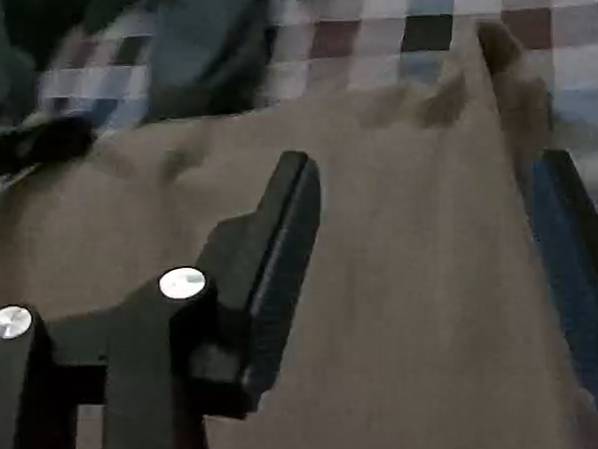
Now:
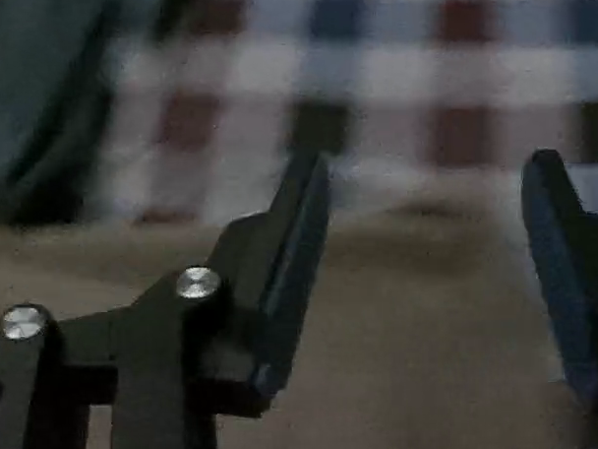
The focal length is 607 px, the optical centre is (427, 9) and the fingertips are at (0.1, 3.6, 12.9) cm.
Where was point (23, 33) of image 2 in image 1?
out of view
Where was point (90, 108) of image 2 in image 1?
[260, 38]
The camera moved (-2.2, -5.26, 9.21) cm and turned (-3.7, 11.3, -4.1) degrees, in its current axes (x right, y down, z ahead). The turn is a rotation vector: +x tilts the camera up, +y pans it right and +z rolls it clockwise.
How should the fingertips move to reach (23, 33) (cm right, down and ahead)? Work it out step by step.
Same point in image 1: out of view, so can't triangulate
Depth ≈ 20.3 cm
Right of the camera ≈ -16.2 cm
Down from the camera ≈ 1.0 cm
From the fingertips = (right, down, depth) - fingertips = (-16.2, 1.0, 20.3) - (0.1, 3.6, 12.9) = (-16.3, -2.6, 7.4) cm
Between the fingers? no
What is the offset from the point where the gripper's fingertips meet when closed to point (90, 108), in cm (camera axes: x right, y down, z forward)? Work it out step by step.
Same point in image 1: (260, 38)
Lens distortion: too large to triangulate
Depth ≈ 20.5 cm
Right of the camera ≈ -12.9 cm
Down from the camera ≈ 3.8 cm
From the fingertips = (right, down, depth) - fingertips = (-12.9, 3.8, 20.5) - (0.1, 3.6, 12.9) = (-13.0, 0.2, 7.6) cm
Between the fingers? no
